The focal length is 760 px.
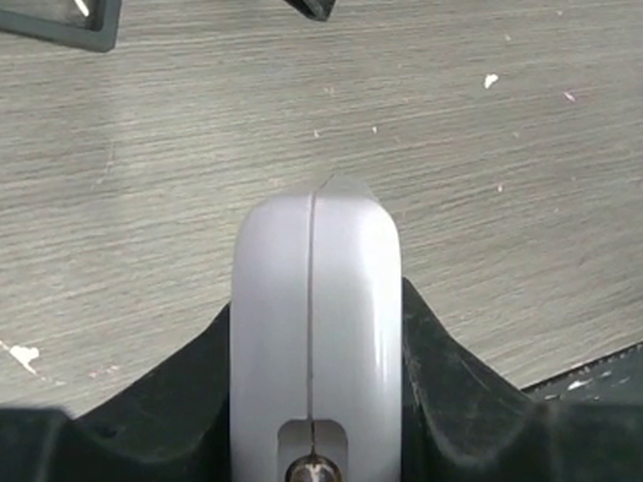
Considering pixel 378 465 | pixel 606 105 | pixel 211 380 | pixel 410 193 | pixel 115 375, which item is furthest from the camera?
pixel 606 105

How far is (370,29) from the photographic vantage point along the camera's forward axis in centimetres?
38.4

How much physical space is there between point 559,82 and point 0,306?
332 mm

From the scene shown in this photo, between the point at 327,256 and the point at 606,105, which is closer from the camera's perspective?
the point at 327,256

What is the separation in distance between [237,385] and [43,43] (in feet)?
0.91

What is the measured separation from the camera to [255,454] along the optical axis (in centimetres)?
7.0

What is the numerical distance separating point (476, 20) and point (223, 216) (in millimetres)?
182

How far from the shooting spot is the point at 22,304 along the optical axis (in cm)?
32.2

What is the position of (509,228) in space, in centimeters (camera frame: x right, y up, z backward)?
(11.2, 0.8, -45.2)

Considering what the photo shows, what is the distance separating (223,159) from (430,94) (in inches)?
4.89

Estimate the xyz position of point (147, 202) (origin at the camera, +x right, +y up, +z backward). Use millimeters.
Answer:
(-77, 18, -342)

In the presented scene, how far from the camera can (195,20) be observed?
13.33 inches

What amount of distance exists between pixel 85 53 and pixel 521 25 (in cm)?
24.9

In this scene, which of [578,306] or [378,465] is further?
[578,306]

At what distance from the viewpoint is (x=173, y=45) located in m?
0.34

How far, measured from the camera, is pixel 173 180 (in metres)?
0.34

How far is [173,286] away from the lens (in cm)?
35.4

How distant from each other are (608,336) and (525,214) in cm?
11.9

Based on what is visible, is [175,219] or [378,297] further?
[175,219]

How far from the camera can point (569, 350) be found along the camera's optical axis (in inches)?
19.42

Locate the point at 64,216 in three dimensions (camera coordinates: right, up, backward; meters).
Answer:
(-0.108, 0.011, -0.325)

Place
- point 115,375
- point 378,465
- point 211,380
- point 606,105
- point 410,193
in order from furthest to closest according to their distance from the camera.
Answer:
point 606,105 → point 410,193 → point 115,375 → point 211,380 → point 378,465

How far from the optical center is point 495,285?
1.484 feet
